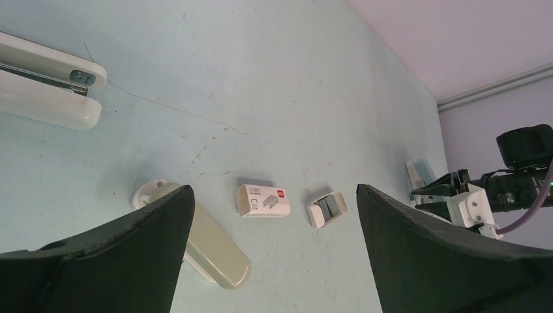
Prompt: Would you mind estimating how wide the small cardboard staple box is (cm)?
Response: 3.1 centimetres.

Prompt: From where this photo was taken, how far away is the small cardboard staple box (cm)?
Response: 28.3 centimetres.

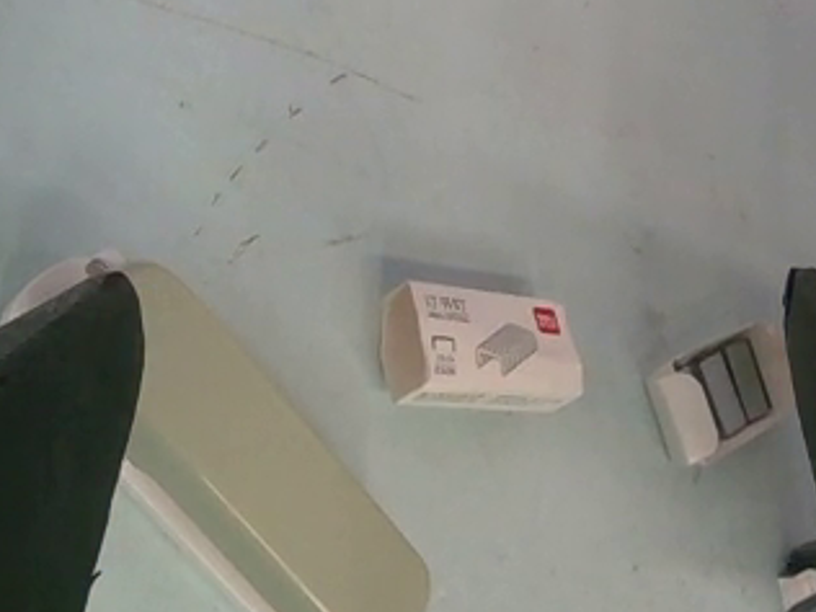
Prompt: Would you mind estimating how wide the box @ (479, 347) is (cm)?
Response: 3.2 centimetres.

Prompt: From where this photo was taken, how far away is the box @ (479, 347) (cm)?
Response: 29.7 centimetres.

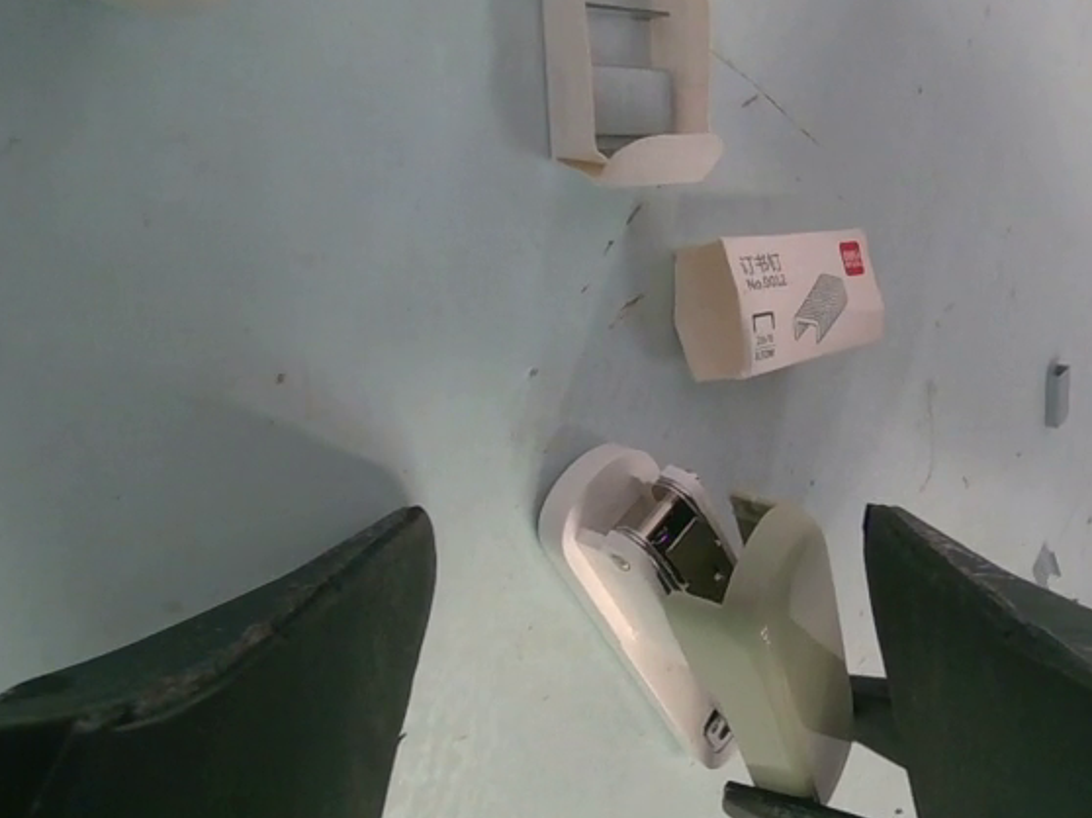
Prompt: Would you mind estimating how wide the small labelled box @ (779, 304) is (cm)?
Response: 2.9 centimetres.

Prompt: From where this photo was taken, how far away is the small labelled box @ (779, 304) (cm)?
Response: 18.4 centimetres.

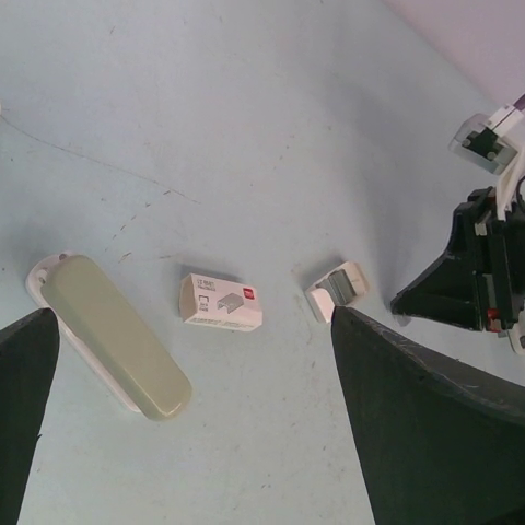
Prompt: Would you mind estimating how wide the small white labelled box is (cm)?
Response: 3.3 centimetres.

Prompt: From where this photo was taken, how far away is the small white labelled box (cm)?
Response: 30.8 centimetres.

